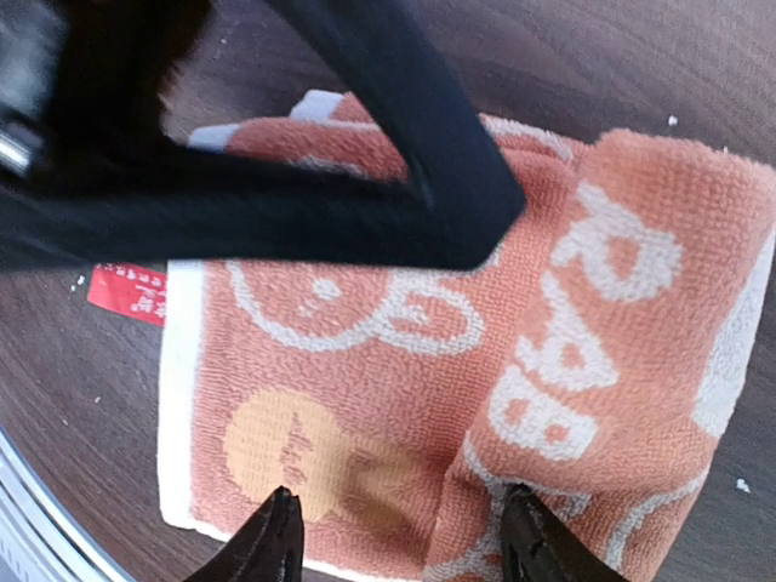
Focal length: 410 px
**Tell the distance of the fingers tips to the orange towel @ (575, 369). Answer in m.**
About 0.055 metres straight-line.

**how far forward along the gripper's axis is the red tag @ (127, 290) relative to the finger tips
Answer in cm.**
The red tag @ (127, 290): 4.7 centimetres.

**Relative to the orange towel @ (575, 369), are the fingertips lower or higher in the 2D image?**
In the 2D image, the fingertips appear lower than the orange towel @ (575, 369).

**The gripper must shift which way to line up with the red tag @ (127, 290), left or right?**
Left, that's it.

